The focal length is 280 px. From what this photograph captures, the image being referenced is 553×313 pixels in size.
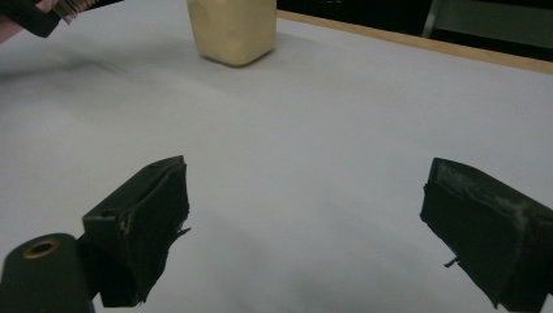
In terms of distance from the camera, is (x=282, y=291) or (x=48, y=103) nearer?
(x=282, y=291)

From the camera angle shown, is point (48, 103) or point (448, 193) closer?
point (448, 193)

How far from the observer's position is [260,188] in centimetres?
20.0

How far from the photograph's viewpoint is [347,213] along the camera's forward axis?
18.4cm

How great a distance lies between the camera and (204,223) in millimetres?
180

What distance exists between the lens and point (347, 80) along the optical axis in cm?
31.1

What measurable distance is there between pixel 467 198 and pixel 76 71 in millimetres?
412

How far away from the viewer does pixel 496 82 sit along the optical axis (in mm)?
301

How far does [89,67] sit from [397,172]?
1.216 feet

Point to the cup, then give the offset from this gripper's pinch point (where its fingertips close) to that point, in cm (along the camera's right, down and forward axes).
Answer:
(232, 30), offset (-5.5, -14.0, 18.9)

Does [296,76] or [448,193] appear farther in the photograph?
[296,76]

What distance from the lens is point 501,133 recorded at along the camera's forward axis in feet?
0.782

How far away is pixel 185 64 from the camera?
1.141ft

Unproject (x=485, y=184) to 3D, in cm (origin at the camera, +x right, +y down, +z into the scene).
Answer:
(5.4, 0.7, 7.2)

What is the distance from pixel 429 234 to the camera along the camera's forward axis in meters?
0.171

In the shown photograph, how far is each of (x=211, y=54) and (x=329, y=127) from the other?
7.02 inches

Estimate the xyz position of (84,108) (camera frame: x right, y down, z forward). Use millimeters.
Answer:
(-190, -47, 279)

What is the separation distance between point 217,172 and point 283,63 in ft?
0.623
